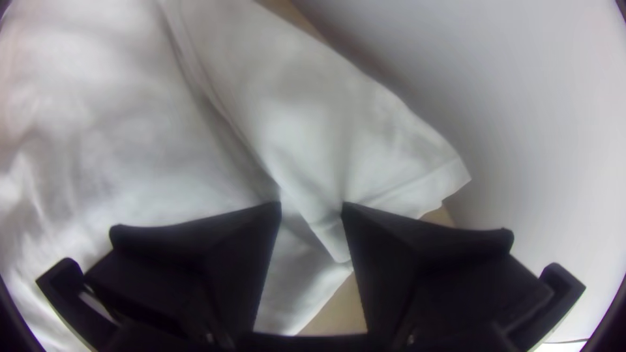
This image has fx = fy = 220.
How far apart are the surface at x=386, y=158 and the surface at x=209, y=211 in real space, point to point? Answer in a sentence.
The straight-line distance between the surface at x=386, y=158 and the surface at x=209, y=211 is 10.5 centimetres.
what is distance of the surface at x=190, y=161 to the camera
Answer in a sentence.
Seen from the camera, the surface at x=190, y=161 lies at a depth of 10.6 centimetres.
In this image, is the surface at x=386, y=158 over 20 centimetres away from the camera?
no
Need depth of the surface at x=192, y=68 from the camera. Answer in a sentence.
The z-distance from the camera to the surface at x=192, y=68 is 11.5 centimetres.
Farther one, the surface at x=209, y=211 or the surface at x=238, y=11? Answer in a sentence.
Of the surface at x=209, y=211 and the surface at x=238, y=11, the one with the larger depth is the surface at x=238, y=11.
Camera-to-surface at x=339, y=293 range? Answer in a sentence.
The surface at x=339, y=293 appears at a camera distance of 11.8 centimetres.
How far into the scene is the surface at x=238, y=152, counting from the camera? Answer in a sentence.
The surface at x=238, y=152 lies at roughly 11.2 centimetres from the camera.
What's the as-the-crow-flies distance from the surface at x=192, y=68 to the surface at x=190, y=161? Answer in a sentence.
In the real scene, the surface at x=192, y=68 and the surface at x=190, y=161 are separated by 5.7 centimetres, point to point.
